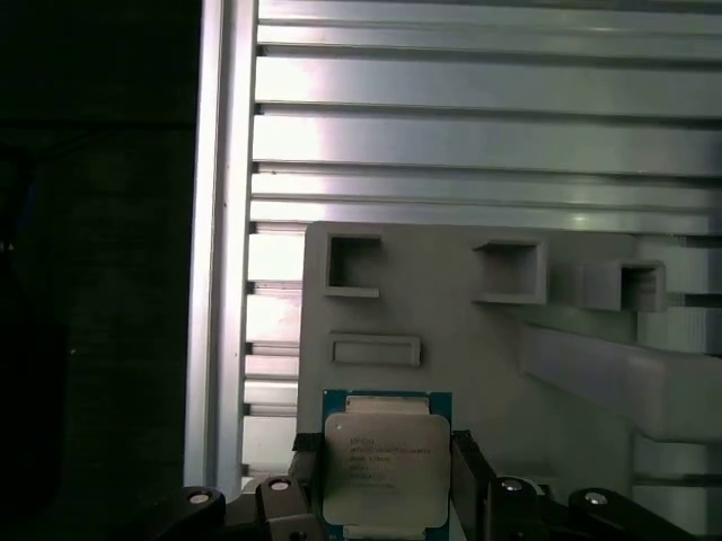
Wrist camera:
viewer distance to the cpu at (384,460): 14.9 cm
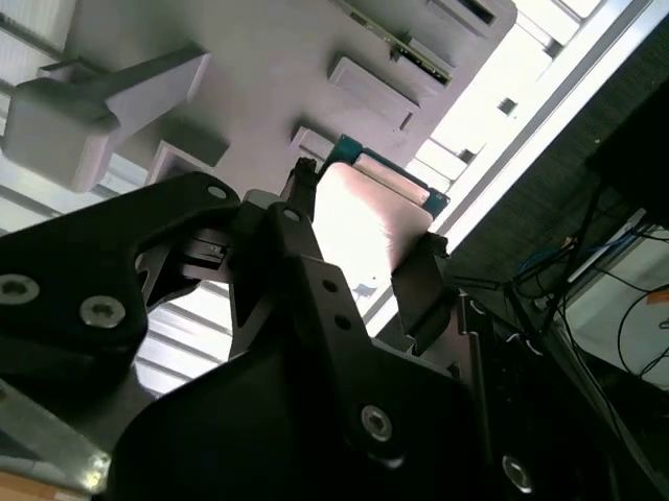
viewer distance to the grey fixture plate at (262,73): 25.2 cm
